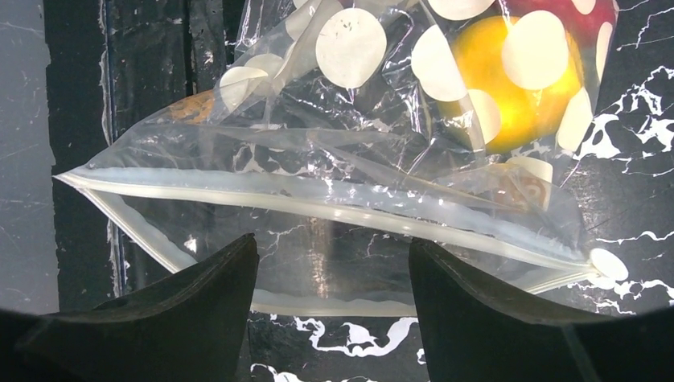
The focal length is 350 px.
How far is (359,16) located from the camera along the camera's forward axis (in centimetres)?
13.7

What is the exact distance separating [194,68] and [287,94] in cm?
15.2

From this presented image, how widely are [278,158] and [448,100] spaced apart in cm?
6.9

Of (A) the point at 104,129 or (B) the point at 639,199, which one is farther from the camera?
(A) the point at 104,129

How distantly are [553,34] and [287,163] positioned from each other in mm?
116

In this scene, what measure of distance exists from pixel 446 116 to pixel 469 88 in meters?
0.02

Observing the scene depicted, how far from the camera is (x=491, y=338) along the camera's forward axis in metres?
0.07

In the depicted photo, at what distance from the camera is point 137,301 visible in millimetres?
76

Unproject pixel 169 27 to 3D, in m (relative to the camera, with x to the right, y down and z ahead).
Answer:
(-0.129, -0.126, 0.267)

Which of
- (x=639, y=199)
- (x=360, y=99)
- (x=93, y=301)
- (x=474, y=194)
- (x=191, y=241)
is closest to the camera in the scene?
(x=474, y=194)

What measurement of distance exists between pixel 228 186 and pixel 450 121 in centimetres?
8.7

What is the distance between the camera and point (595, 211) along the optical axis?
0.21 m

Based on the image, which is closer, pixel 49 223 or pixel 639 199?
pixel 639 199

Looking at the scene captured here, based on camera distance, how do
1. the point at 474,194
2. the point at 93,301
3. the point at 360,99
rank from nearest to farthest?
the point at 474,194, the point at 360,99, the point at 93,301

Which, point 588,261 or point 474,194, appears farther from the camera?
point 588,261

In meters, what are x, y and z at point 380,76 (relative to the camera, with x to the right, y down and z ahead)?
(0.017, -0.044, 0.136)

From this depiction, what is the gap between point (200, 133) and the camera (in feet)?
0.45

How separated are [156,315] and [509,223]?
10.6cm

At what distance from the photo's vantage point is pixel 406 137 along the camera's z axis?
133mm

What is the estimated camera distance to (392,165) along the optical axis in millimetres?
119

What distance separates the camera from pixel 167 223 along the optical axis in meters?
0.17

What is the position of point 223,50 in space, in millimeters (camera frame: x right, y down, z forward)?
(-85, -105, 259)

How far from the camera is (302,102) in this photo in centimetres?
14.5
